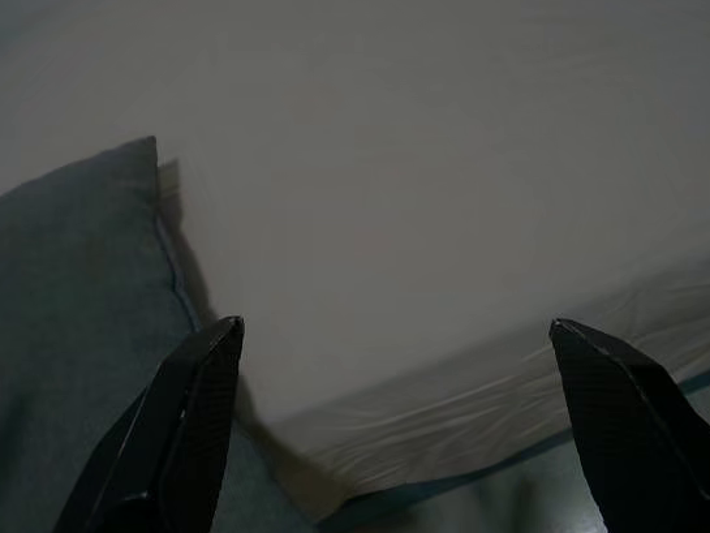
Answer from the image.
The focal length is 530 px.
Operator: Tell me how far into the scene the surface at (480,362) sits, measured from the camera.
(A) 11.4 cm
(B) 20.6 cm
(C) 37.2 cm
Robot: (C)
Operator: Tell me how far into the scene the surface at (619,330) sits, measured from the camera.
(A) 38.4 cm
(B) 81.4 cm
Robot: (A)
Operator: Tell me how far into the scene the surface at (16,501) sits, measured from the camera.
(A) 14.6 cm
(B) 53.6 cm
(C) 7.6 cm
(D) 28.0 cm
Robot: (D)
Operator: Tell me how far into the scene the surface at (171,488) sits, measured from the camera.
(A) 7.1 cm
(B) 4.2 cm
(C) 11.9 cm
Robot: (A)
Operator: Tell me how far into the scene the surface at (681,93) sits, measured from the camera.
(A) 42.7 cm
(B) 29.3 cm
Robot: (A)
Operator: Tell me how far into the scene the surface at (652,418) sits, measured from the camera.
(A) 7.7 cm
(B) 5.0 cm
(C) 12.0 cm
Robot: (A)
